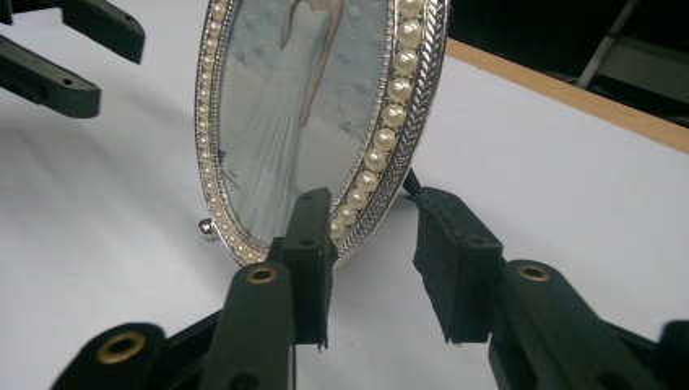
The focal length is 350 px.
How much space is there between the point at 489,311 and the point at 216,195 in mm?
146

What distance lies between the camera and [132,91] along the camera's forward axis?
29.4cm

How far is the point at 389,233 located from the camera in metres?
0.213

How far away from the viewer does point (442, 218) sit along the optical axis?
0.271 ft

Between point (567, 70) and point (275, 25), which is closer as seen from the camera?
point (275, 25)

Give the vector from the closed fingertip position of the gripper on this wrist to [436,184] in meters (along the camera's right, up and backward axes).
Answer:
(0.056, 0.014, -0.134)

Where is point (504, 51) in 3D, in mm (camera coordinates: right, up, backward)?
(699, 624, -1526)

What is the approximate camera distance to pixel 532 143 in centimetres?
29.0

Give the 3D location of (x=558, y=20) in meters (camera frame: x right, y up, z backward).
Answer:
(0.842, 0.685, -1.376)

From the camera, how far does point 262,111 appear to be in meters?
0.159

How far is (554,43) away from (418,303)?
1.627 metres

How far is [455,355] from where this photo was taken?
16.5 centimetres

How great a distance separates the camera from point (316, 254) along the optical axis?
0.070m

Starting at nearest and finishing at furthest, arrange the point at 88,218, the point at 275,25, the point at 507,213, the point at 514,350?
the point at 514,350 → the point at 275,25 → the point at 88,218 → the point at 507,213

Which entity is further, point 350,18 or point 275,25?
point 275,25

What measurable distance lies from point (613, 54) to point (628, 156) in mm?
1373

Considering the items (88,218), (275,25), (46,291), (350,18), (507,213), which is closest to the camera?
(350,18)

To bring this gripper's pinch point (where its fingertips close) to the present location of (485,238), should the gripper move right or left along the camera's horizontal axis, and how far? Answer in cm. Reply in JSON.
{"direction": "right", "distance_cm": 2.0}

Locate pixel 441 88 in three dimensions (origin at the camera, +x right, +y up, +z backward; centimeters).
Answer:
(9.4, 10.2, -34.0)

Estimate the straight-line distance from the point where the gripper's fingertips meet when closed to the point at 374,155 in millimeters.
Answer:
19

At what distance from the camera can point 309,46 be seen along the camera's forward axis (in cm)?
13.8

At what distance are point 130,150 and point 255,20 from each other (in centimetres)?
14.9

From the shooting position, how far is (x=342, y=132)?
0.391 feet

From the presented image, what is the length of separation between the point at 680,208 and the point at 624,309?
12.0 cm

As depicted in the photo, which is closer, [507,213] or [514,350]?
[514,350]

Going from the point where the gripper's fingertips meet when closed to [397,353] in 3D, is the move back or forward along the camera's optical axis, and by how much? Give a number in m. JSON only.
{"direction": "forward", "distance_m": 0.051}

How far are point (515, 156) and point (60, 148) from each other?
1.083ft
